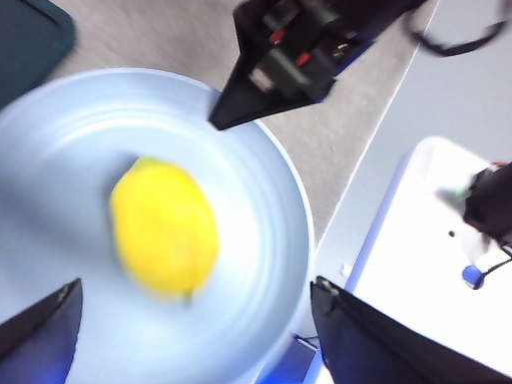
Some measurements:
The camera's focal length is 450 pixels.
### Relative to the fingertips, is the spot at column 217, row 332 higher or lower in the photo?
lower

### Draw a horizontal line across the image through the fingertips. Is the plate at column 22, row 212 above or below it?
above

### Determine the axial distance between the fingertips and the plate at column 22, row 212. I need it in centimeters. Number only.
15.5

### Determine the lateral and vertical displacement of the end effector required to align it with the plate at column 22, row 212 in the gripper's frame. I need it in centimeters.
left: 11.2, down: 3.6

